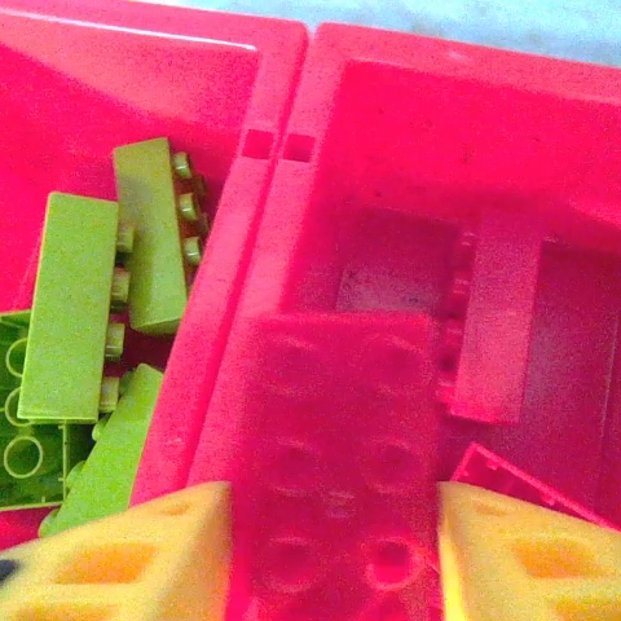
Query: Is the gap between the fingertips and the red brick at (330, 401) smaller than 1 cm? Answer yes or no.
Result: No
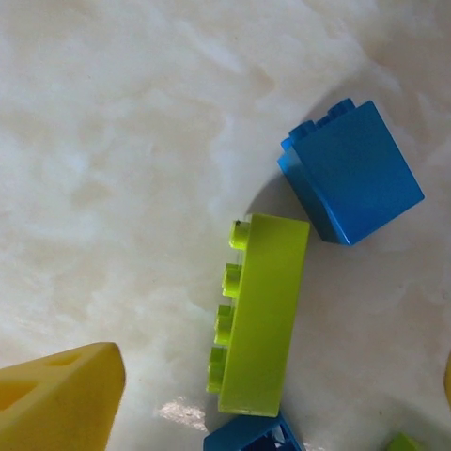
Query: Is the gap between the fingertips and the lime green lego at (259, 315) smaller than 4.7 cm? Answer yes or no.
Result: Yes
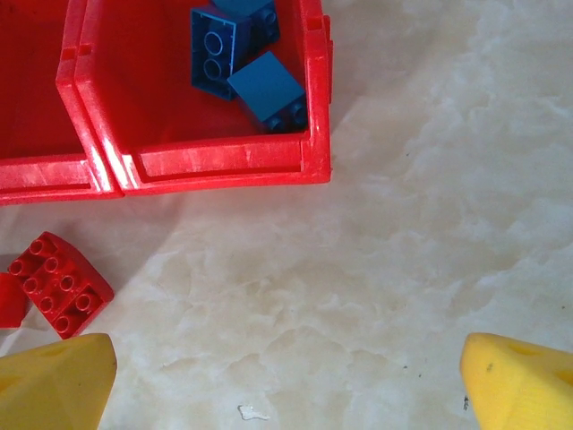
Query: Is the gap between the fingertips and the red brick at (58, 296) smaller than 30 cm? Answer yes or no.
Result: Yes
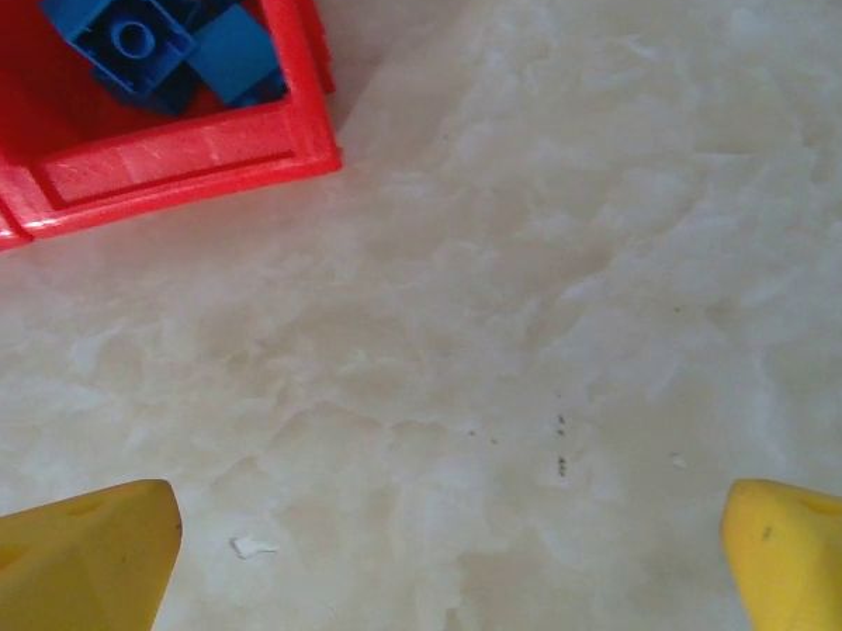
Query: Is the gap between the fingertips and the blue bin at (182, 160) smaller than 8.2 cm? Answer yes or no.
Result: No
